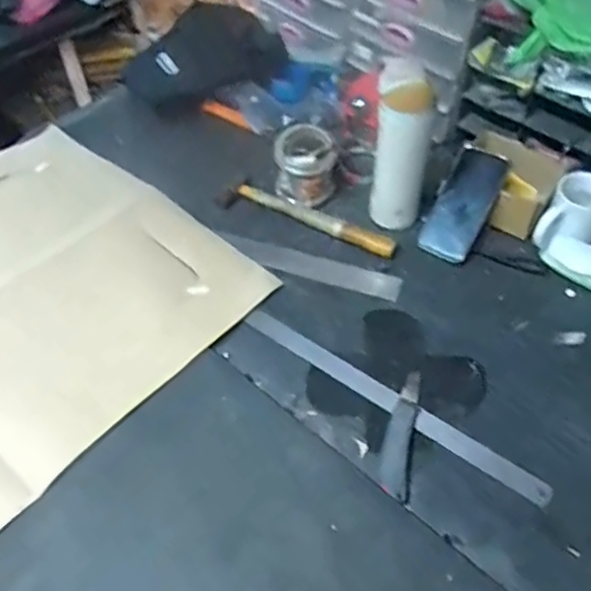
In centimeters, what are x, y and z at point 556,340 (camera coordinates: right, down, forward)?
(36.3, 6.2, 84.5)

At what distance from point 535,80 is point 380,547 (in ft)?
2.296

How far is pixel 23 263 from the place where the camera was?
934 millimetres

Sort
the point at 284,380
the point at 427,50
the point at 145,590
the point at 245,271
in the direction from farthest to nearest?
the point at 427,50 → the point at 245,271 → the point at 284,380 → the point at 145,590

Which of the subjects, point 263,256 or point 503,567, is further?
point 263,256

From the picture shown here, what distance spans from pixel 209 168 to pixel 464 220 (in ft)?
1.501

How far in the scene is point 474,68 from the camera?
38.44 inches

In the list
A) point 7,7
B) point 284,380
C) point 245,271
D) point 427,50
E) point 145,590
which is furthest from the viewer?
point 7,7

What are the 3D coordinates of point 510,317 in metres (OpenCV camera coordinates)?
(0.306, 0.032, 0.866)

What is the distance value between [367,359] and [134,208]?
439mm

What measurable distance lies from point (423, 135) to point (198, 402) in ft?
1.578

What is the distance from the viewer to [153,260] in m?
0.897

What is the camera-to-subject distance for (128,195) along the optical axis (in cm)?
98.2

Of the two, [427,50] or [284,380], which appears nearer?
[284,380]

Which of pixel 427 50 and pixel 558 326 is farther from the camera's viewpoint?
pixel 427 50

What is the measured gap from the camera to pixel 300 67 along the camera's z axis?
1.113 metres

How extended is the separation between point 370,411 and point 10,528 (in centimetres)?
43.4

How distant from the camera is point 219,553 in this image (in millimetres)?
648

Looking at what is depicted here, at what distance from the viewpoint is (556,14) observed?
0.789m

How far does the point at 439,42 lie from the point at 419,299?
0.441 m

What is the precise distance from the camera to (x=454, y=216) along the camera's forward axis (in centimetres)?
91.4

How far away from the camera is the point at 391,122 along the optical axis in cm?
84.6

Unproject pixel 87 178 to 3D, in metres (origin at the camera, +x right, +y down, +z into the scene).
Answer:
(-0.348, -0.195, 1.016)
